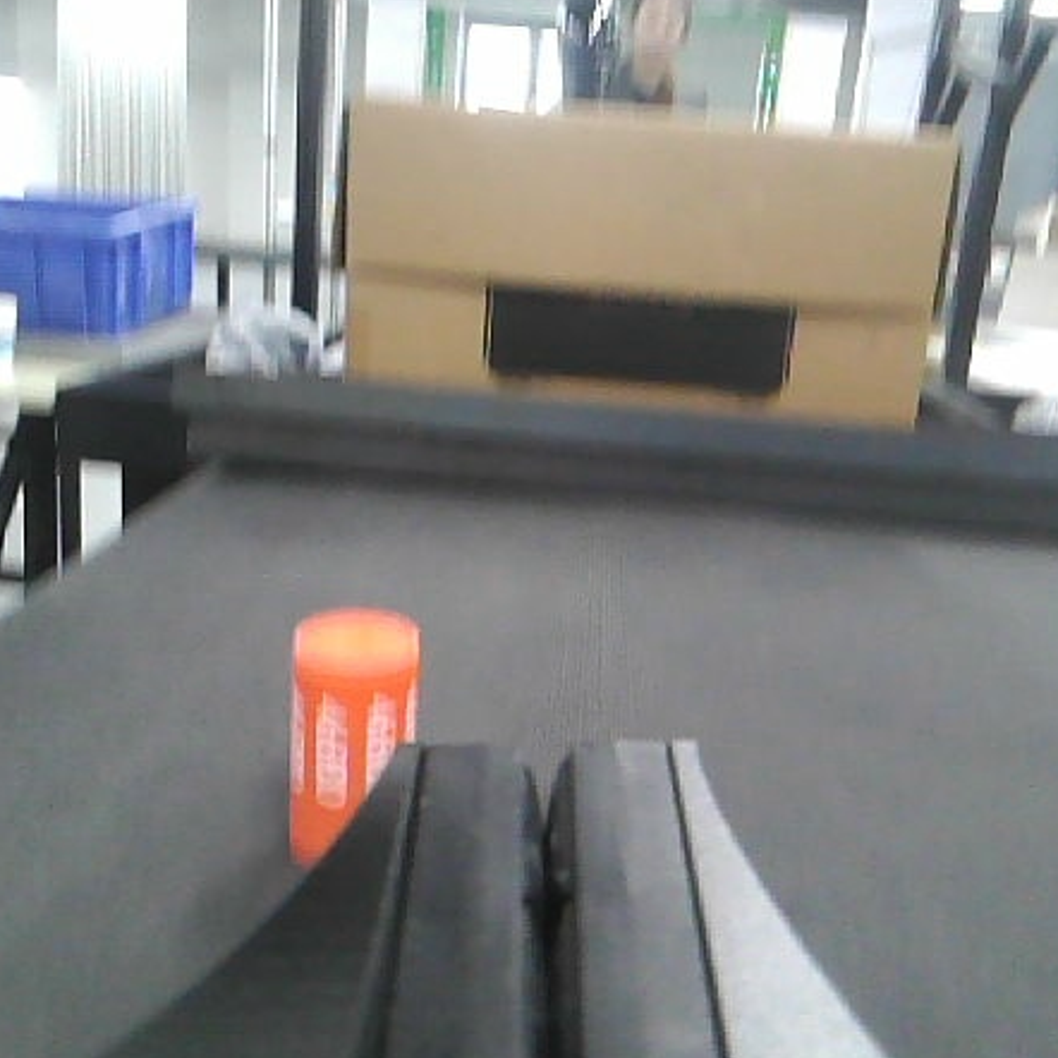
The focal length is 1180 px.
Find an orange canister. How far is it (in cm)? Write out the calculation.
Pixel: (355, 733)
Endpoints: (290, 734), (412, 738)
Size in pixels = sqrt((412 - 290)^2 + (738 - 734)^2) = 122 px
Real size: about 4.3 cm
Depth = focal length * real size / size in pixels = 1180 * 4.3 / 122 = 41.6 cm
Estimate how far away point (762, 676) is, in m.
0.627
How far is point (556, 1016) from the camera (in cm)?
7.8
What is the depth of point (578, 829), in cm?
9.5
